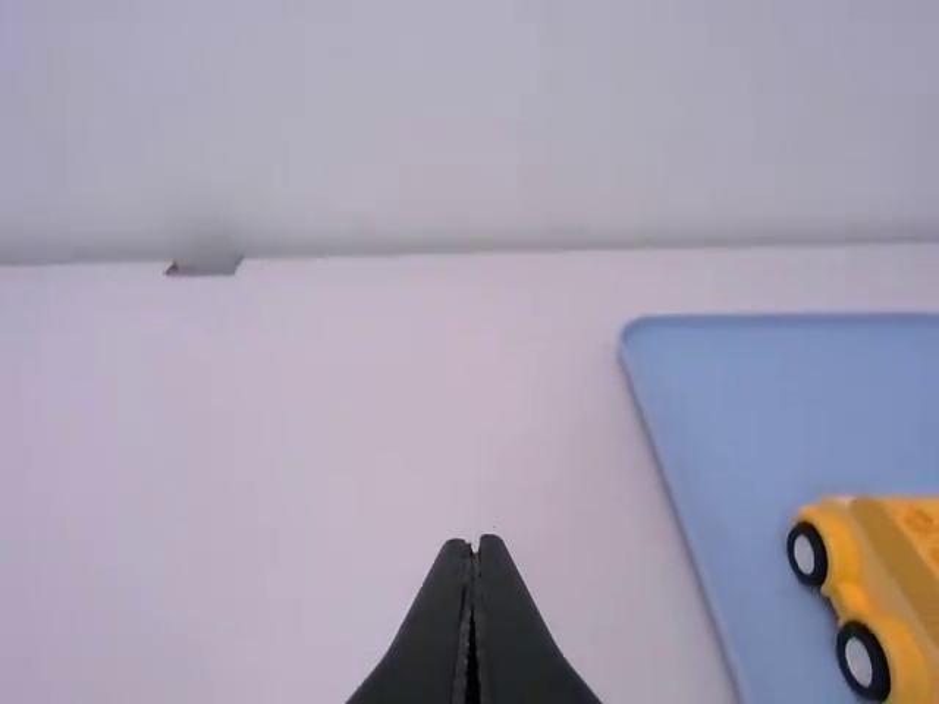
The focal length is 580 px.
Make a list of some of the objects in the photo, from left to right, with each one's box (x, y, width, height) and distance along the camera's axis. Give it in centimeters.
blue tray: [621, 315, 318, 389], 35.7 cm
yellow toy car: [786, 496, 153, 208], 23.9 cm

